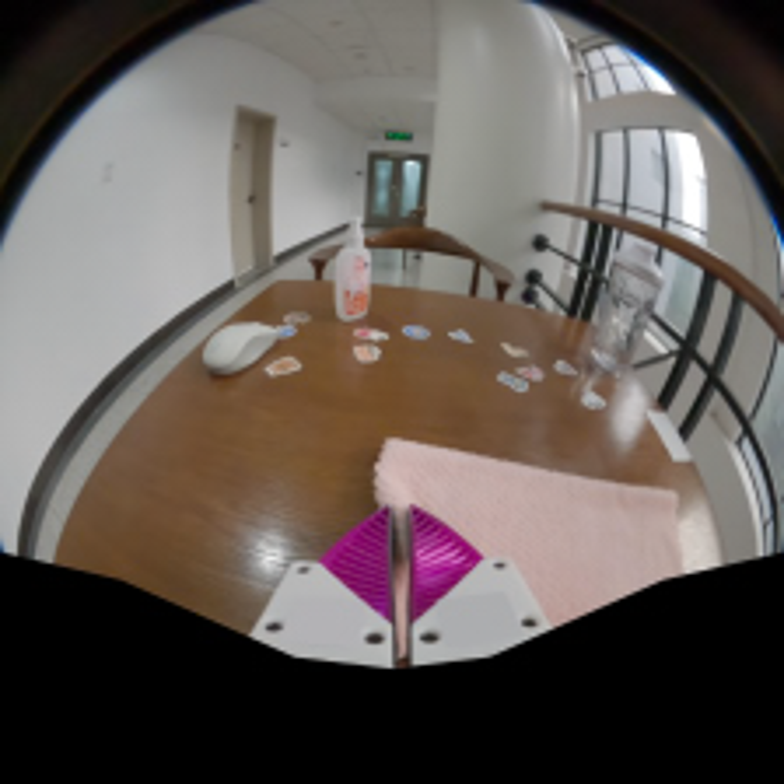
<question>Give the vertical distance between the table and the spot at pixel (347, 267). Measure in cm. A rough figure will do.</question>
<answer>8</answer>
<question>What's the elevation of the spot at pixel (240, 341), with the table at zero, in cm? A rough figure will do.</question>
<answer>3</answer>
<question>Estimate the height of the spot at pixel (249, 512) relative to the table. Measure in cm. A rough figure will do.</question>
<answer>0</answer>
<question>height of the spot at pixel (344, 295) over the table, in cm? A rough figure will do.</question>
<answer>4</answer>
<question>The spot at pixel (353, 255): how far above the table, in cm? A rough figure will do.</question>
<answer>10</answer>
